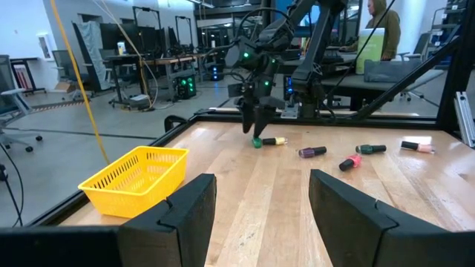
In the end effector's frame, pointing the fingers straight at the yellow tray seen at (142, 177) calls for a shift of 19.9 cm left and 17.9 cm down.
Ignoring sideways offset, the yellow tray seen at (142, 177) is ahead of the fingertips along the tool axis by 31.1 cm.
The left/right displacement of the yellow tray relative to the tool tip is 19.9 cm left.
